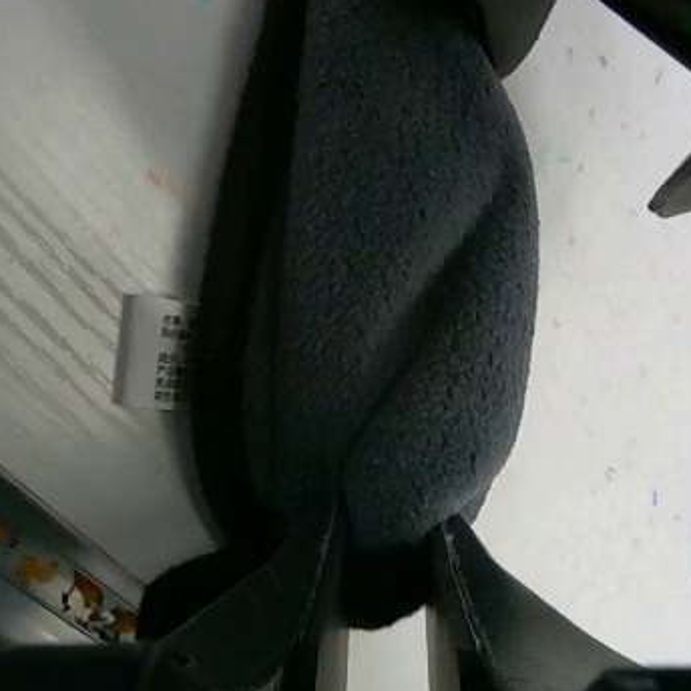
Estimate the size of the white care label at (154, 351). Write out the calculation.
Physical size ≈ 2.0 cm
Edge pixels: (150, 406), (158, 298)
Apparent size = √((158 - 150)² + (406 - 298)²) = 108 px
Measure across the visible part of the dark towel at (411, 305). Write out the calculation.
Physical size ≈ 6.4 cm
Edge pixels: (207, 267), (533, 328)
Apparent size = √((533 - 207)² + (328 - 267)²) = 332 px
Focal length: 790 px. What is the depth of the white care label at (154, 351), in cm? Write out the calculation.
Depth = focal length · physical size / apparent size = 790 · 2.0 / 108 = 14.6 cm
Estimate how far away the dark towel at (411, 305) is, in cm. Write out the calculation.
Depth = focal length · physical size / apparent size = 790 · 6.4 / 332 = 15.2 cm
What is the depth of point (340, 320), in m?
0.142
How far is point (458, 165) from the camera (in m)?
0.149
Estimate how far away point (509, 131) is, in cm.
16.0
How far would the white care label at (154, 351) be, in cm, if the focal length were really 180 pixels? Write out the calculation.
Depth = focal length · physical size / apparent size = 180 · 2.0 / 108 = 3.3 cm
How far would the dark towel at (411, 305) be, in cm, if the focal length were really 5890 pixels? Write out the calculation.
Depth = focal length · physical size / apparent size = 5890 · 6.4 / 332 = 113.5 cm
